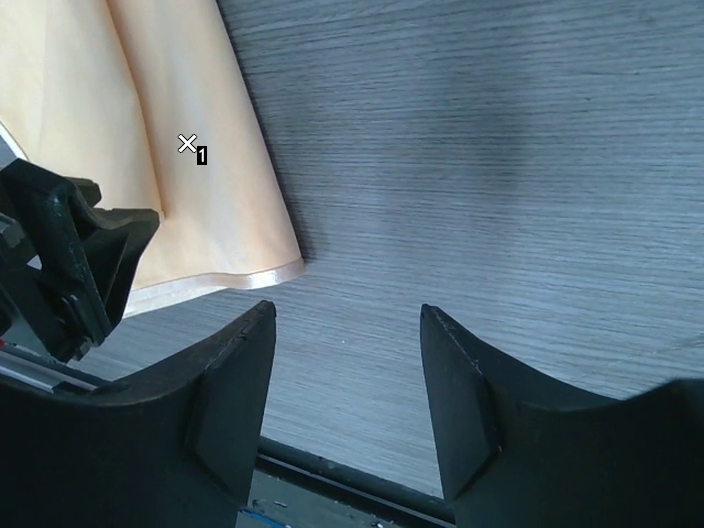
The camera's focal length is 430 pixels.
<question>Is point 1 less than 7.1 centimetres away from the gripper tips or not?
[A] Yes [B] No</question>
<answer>B</answer>
